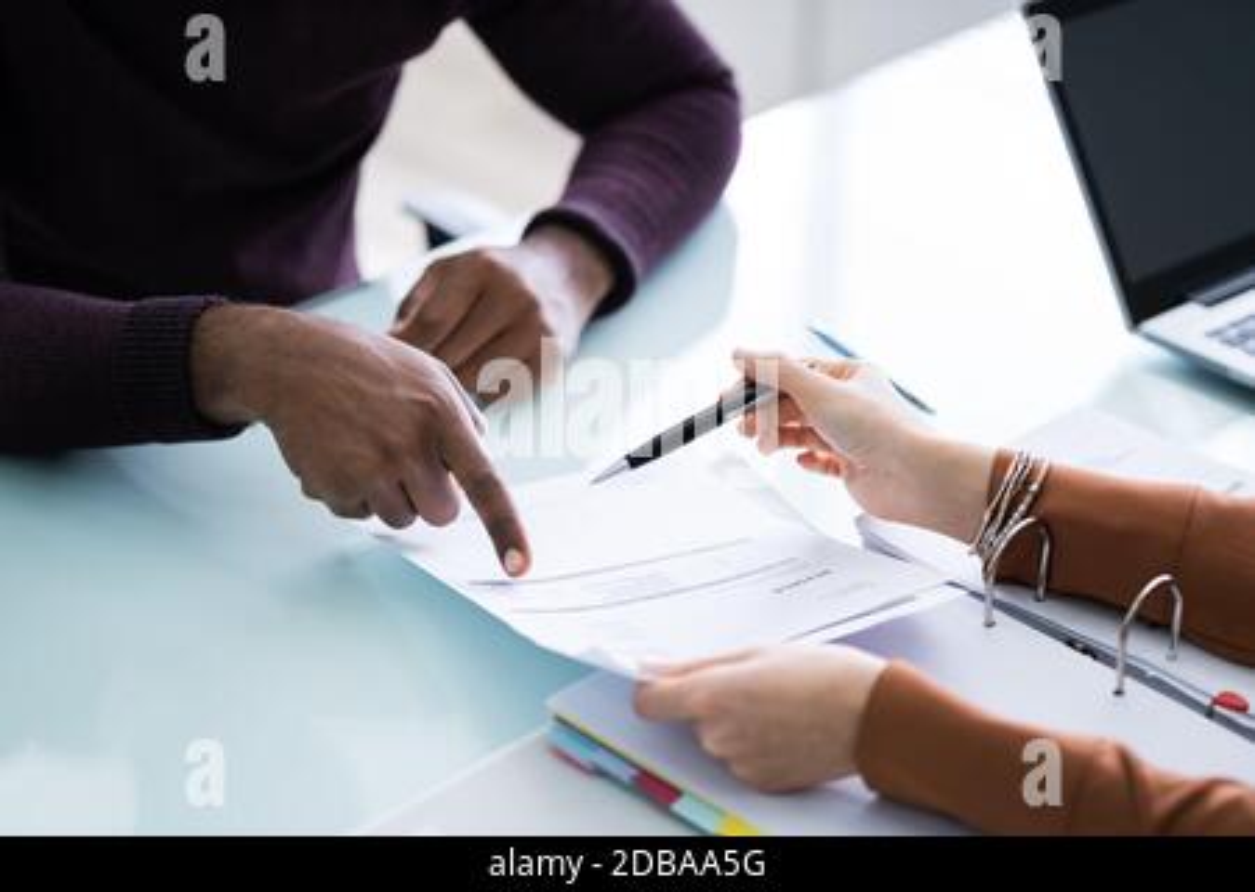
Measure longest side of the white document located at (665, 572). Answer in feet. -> 0.9
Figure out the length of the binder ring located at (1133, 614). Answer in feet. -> 0.2
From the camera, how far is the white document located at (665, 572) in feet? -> 4.1
